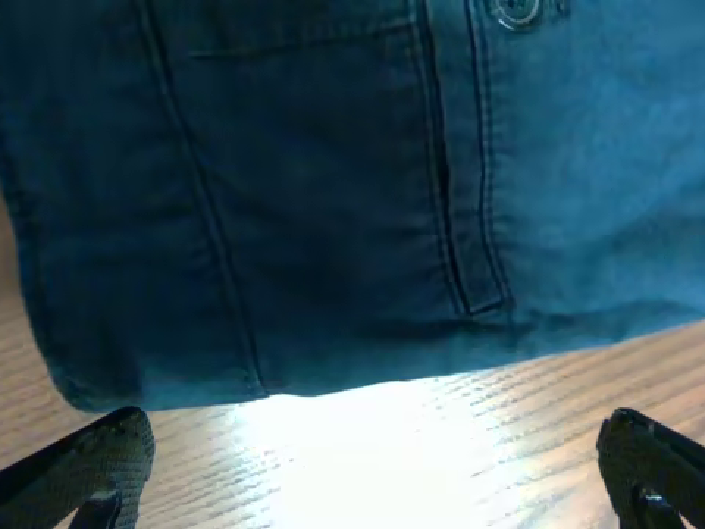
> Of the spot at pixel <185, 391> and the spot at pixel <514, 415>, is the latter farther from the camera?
yep
